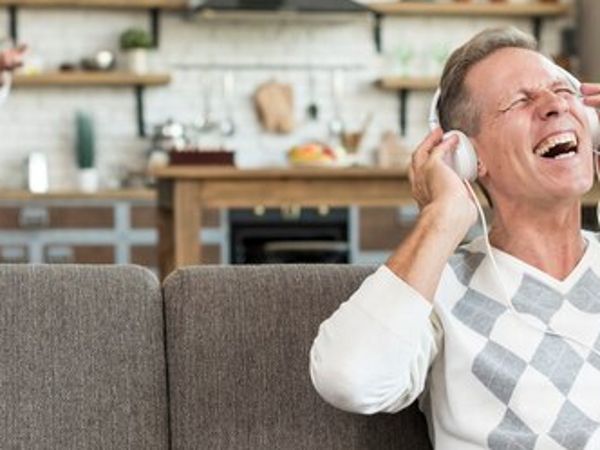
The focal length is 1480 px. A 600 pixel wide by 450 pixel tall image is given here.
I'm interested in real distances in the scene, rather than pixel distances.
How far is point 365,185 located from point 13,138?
285 centimetres

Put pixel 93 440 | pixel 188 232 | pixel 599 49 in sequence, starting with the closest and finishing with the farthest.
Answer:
pixel 93 440 → pixel 188 232 → pixel 599 49

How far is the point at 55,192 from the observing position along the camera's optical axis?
7194mm

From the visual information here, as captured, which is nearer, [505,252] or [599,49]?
[505,252]

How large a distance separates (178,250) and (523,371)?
361 cm

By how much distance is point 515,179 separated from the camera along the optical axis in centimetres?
195

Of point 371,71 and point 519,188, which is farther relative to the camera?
point 371,71

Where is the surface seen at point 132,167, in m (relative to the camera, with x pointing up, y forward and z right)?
(0.31, 7.87, -0.89)

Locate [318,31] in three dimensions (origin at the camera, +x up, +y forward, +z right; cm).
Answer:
(105, 811, 10)

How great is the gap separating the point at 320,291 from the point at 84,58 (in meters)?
5.92

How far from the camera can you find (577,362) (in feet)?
5.88

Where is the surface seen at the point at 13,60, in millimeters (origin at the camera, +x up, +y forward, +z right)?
(450, 4068, -784)

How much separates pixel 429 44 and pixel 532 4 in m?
0.60

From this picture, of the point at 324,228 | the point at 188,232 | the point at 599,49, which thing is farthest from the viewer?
the point at 599,49

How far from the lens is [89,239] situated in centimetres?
724

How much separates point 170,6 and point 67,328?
5.98 meters

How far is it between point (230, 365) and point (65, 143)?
5.97 meters

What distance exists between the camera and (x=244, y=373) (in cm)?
196

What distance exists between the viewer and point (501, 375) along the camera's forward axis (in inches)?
69.9

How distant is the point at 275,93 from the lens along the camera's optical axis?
26.3ft

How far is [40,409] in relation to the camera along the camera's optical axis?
75.8 inches

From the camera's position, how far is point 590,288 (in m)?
1.89
